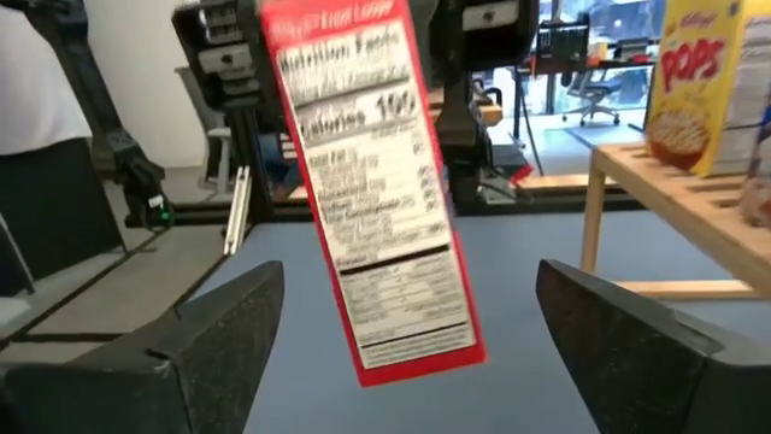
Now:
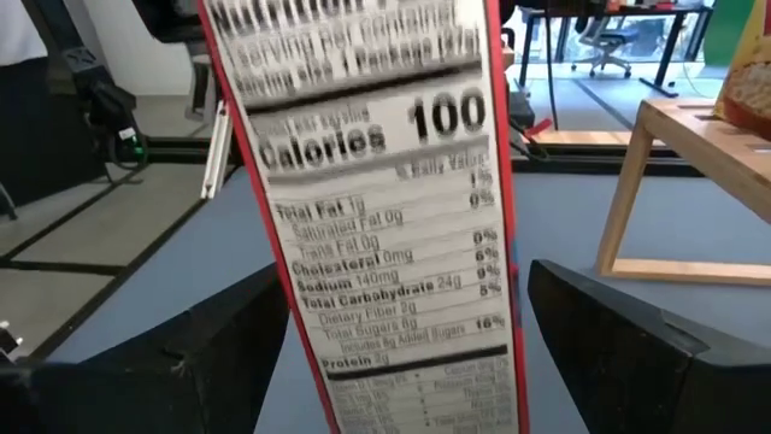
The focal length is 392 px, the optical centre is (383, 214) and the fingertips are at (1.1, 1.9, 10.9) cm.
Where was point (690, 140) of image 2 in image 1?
[626, 174]
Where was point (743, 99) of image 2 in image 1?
[661, 140]
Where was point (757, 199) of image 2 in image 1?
[669, 214]
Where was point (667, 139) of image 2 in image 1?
[614, 176]
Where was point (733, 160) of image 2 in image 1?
[652, 187]
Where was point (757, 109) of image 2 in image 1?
[669, 146]
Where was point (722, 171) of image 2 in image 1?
[649, 198]
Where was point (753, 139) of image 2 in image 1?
[672, 169]
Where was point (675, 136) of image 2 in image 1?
[617, 173]
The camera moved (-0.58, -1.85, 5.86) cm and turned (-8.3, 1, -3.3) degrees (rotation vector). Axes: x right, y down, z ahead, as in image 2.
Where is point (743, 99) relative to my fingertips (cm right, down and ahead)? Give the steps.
In image 1: (661, 140)
Lens distortion: small
Without the rotation = (661, 140) rotated by (8.3, -1, 3.3) degrees = (666, 97)
Shift in x = 666 - 743 = -77 px
Pixels from centre = 666 - 383 = 283 px
Depth = (focal length * move right - pixels from centre * move ahead) / shift = (392 * (-0.58) - 283 * 5.86) / (-77) = (-227.36 - 1658.38) / (-77) = -1885.74 / (-77) = 24.5 cm
Right of the camera: about 22.9 cm
Down from the camera: about -7.3 cm
From the fingertips = (right, down, depth) - fingertips = (22.9, -7.3, 24.5) - (1.1, 1.9, 10.9) = (21.8, -9.2, 13.6) cm
Would closing now pinch that exact spot? no
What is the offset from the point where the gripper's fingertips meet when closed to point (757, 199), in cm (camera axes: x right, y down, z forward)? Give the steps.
In image 1: (669, 214)
Lens distortion: small
Without the rotation = (669, 214) rotated by (8.3, -1, 3.3) degrees = (662, 174)
Shift in x = 662 - 757 = -95 px
Pixels from centre = 662 - 383 = 279 px
Depth = (focal length * move right - pixels from centre * move ahead) / shift = (392 * (-0.58) - 279 * 5.86) / (-95) = (-227.36 - 1634.94) / (-95) = -1862.3 / (-95) = 19.6 cm
Right of the camera: about 19.0 cm
Down from the camera: about -0.7 cm
From the fingertips = (right, down, depth) - fingertips = (19.0, -0.7, 19.6) - (1.1, 1.9, 10.9) = (17.9, -2.6, 8.7) cm
Would closing now pinch that exact spot? no
